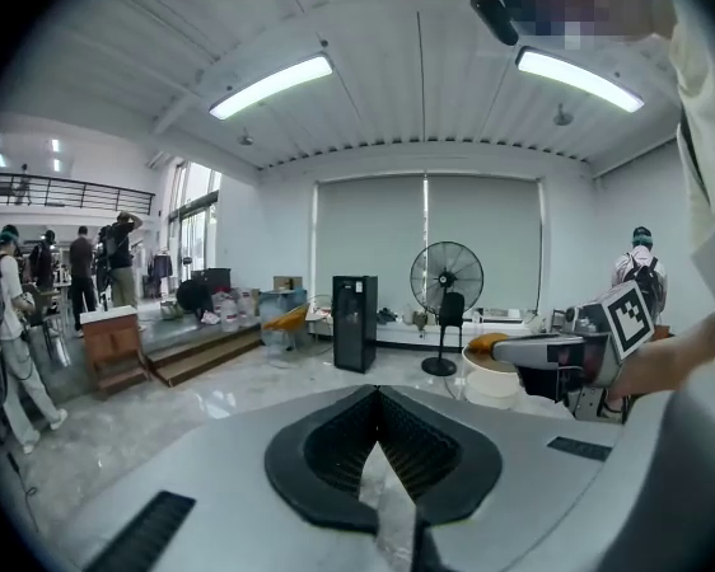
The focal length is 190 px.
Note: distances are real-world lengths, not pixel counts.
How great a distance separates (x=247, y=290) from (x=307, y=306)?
5.902ft

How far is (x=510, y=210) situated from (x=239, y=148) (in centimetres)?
452.8

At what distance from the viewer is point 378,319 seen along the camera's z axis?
287.9 centimetres

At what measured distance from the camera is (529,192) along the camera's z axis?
217.8 centimetres

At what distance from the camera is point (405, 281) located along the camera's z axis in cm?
297.7

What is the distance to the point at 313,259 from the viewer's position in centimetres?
347.0

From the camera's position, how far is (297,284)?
3.41 meters

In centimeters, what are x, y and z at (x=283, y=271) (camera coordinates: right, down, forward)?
(-142.4, -27.7, 360.7)

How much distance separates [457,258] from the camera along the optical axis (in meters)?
1.87

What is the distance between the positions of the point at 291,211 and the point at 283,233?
44.2 cm

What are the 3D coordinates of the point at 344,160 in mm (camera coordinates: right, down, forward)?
(-259, -2110, 2926)

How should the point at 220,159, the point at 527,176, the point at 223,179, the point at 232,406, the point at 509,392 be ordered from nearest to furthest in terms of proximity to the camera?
the point at 509,392 < the point at 232,406 < the point at 527,176 < the point at 220,159 < the point at 223,179

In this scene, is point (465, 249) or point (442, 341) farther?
point (442, 341)

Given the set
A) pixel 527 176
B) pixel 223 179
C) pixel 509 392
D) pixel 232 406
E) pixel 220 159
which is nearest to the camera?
pixel 509 392

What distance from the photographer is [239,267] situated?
4.05 m

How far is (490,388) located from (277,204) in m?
4.24

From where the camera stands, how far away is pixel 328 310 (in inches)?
134.79

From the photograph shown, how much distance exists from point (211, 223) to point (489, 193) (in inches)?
268.74

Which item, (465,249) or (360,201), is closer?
(465,249)

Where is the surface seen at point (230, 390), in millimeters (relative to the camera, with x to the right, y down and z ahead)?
(-1365, 1108, 1744)

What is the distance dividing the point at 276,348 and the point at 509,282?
3.81 m

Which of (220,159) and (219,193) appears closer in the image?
(220,159)

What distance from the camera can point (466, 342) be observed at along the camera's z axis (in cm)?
251.7
